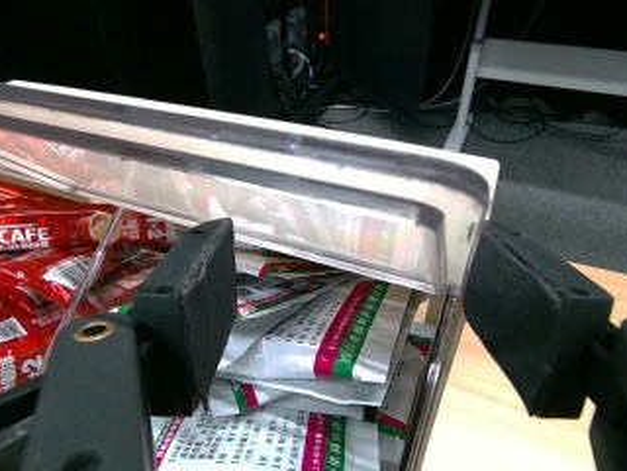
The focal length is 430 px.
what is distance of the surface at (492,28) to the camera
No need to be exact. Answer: approximately 1.68 m
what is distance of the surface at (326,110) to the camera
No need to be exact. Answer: approximately 2.06 m
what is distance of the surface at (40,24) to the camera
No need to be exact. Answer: approximately 1.10 m
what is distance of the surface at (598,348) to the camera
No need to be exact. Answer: approximately 0.07 m
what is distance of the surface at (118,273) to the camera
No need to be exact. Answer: approximately 0.20 m
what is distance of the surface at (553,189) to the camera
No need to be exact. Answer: approximately 1.54 m
